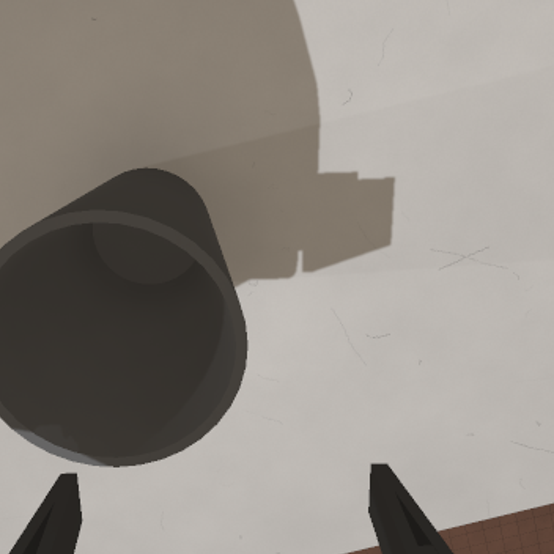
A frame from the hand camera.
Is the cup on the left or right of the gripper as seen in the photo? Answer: Should be left.
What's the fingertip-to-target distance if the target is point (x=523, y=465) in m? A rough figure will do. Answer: Roughly 0.22 m.
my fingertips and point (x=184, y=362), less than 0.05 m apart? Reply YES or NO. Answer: NO
